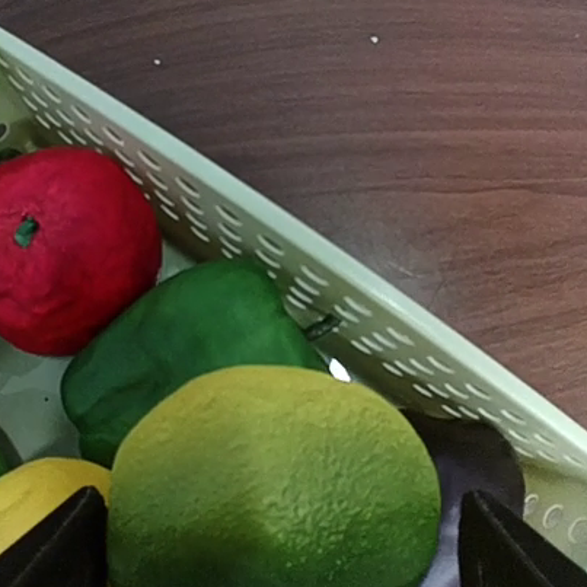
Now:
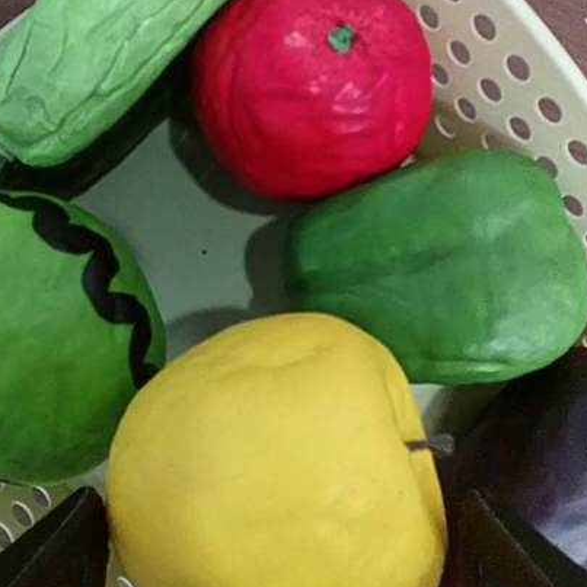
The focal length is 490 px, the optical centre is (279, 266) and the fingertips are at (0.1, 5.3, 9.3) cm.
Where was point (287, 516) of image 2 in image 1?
out of view
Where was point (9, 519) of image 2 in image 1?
out of view
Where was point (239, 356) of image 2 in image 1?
out of view
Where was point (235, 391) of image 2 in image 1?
out of view
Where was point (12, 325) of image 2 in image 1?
out of view
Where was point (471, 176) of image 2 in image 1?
[167, 305]
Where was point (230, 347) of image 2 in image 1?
out of view
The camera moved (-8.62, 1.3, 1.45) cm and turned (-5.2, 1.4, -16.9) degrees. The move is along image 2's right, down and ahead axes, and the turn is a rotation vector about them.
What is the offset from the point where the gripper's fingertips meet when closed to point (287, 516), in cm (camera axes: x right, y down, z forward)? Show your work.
Same point in image 1: out of view, so can't triangulate
Estimated depth ≈ 7.0 cm
Right of the camera ≈ 0.1 cm
Down from the camera ≈ 3.9 cm
Offset = (right, down, depth) - fingertips = (0.1, 3.9, 7.0) - (0.1, 5.3, 9.3) = (0.0, -1.4, -2.3) cm
Between the fingers? no
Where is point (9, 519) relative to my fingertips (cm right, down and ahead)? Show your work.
Same point in image 1: out of view, so can't triangulate
Estimated depth ≈ 11.8 cm
Right of the camera ≈ -8.1 cm
Down from the camera ≈ 7.6 cm
Offset = (right, down, depth) - fingertips = (-8.1, 7.6, 11.8) - (0.1, 5.3, 9.3) = (-8.2, 2.3, 2.5) cm
Between the fingers? no
